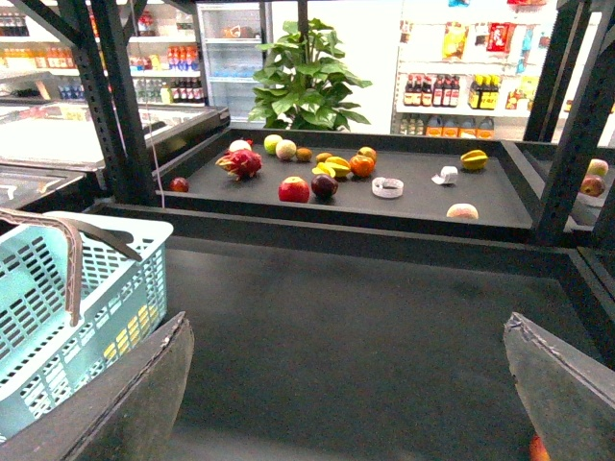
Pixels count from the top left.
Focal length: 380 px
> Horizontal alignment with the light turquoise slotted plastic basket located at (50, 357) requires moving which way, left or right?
left
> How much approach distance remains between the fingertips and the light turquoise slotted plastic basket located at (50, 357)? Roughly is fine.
about 0.21 meters
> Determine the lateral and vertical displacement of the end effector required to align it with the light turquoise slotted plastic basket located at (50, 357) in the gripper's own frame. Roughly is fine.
left: 0.29 meters, then down: 0.25 meters
